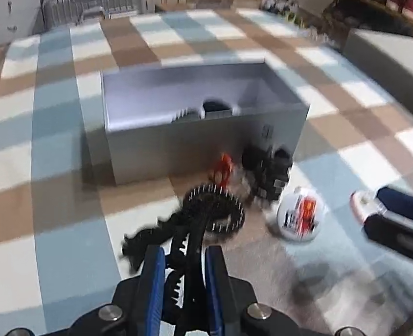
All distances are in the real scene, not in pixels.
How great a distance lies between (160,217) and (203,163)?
0.06m

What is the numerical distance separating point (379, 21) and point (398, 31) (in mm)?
132

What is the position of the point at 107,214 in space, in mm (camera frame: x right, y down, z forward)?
(-82, 39, 239)

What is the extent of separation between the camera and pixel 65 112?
332 mm

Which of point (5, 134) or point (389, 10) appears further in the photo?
point (389, 10)

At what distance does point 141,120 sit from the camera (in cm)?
32.4

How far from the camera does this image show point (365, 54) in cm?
50.8

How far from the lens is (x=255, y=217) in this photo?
0.822 feet

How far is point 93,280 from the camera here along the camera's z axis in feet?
0.65

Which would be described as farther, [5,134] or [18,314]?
[5,134]

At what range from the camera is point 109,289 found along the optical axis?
0.19 metres

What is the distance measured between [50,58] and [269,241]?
1.448 feet

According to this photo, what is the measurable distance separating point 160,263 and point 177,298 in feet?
0.07

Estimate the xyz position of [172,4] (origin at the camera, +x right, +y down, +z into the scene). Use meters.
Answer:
(-0.175, -0.920, 1.506)

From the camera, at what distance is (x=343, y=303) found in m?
0.20

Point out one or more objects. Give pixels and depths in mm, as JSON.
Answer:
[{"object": "grey box", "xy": [203, 146], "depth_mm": 258}]

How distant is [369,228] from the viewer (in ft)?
0.51

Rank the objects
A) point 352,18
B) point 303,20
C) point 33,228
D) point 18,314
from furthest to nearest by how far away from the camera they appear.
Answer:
1. point 303,20
2. point 352,18
3. point 33,228
4. point 18,314
